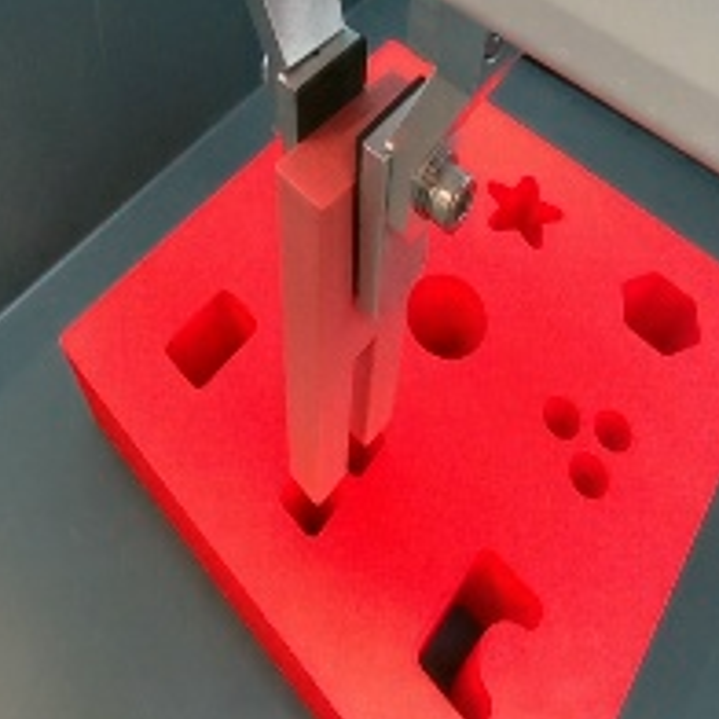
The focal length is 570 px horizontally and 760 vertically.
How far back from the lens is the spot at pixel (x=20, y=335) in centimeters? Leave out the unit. 29.2
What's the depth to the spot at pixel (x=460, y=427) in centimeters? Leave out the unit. 22.7
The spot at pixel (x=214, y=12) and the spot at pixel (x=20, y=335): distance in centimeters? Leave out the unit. 18.4
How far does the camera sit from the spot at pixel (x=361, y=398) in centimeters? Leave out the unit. 18.6
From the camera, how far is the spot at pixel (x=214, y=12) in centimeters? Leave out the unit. 34.7
